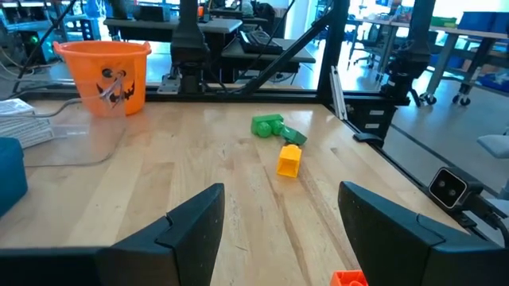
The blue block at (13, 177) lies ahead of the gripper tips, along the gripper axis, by 15.8 centimetres.
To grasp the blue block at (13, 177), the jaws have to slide left.
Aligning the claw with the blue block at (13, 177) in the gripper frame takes 28.3 centimetres left and 7.5 centimetres down.
